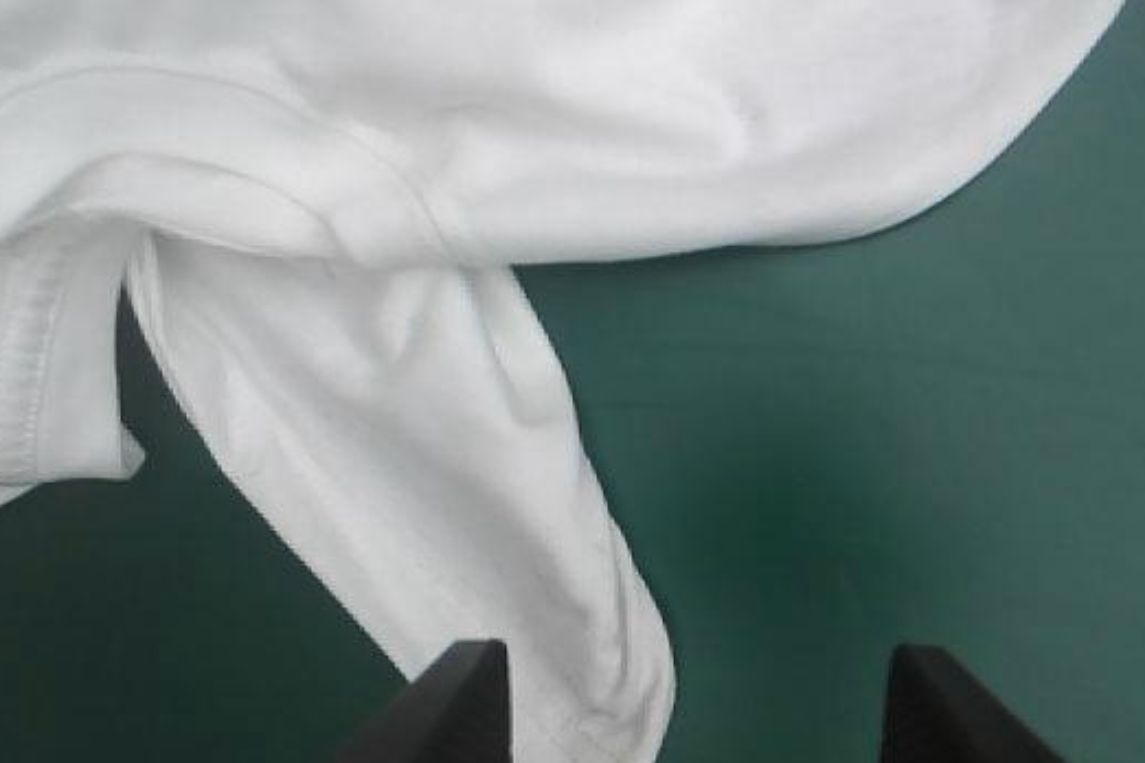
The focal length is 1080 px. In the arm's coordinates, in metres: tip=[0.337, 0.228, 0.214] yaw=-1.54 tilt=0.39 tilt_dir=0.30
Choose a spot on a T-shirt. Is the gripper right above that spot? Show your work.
T-shirt: at (536, 115)
Where the gripper would land: (747, 580)
Error right in the image ≈ -0.050 m
Error up in the image ≈ 0.106 m
Image right, in the arm's axes = (cos(yaw), sin(yaw)) = (cos(-1.54), sin(-1.54)) = (0.031, -1.000)
Image up, in the arm's axes = (-sin(yaw), cos(yaw)) = (1.000, 0.031)
Move = error right × image right + error up × image up = -0.050 × (0.031, -1.000) + 0.106 × (1.000, 0.031) = (0.104, 0.053) m
New position = tip + move = (0.337, 0.228) + (0.104, 0.053) = (0.441, 0.281) m
Length of the move = √(0.104² + 0.053²) = 0.117 m
Lined up (within 0.02 m)? 0.117 ≥ 0.02, so no
